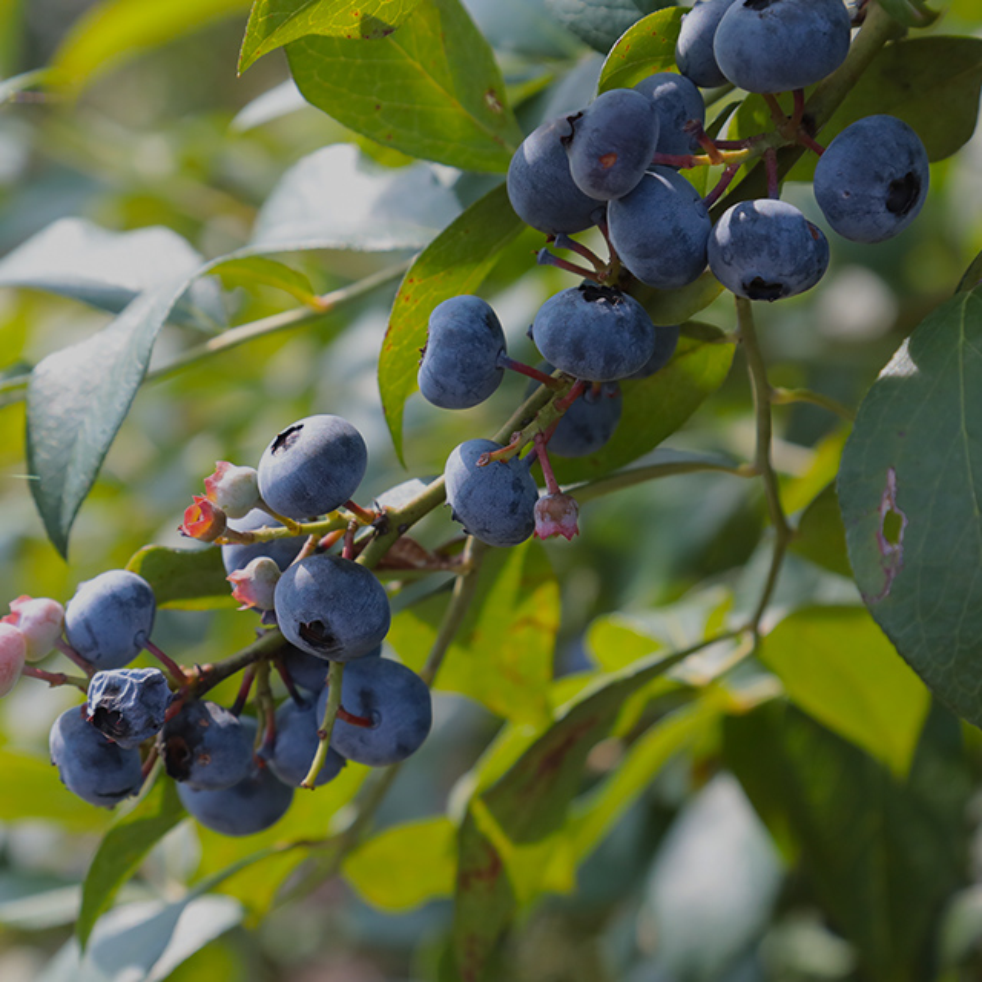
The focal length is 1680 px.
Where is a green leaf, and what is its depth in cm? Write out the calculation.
Position in the image: (533, 812)
Opposite edges: (456, 956), (655, 655)
Apparent size = sqrt((655 - 456)^2 + (956 - 655)^2) = 361 px
Actual size ≈ 5.0 cm
Distance from the camera = focal length * actual size / apparent size = 1680 * 5.0 / 361 = 23.3 cm
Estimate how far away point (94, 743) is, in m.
0.176
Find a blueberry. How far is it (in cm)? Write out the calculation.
Position in the image: (872, 178)
Opposite edges: (847, 238), (896, 118)
Apparent size = sqrt((896 - 847)^2 + (238 - 118)^2) = 130 px
Actual size ≈ 1.3 cm
Distance from the camera = focal length * actual size / apparent size = 1680 * 1.3 / 130 = 16.8 cm
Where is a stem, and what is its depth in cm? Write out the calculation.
Position in the image: (763, 453)
Opposite edges: (751, 303), (757, 634)
Apparent size = sqrt((757 - 751)^2 + (634 - 303)^2) = 331 px
Actual size ≈ 4.0 cm
Distance from the camera = focal length * actual size / apparent size = 1680 * 4.0 / 331 = 20.3 cm
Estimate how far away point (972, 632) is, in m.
0.168
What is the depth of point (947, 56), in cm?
19.4
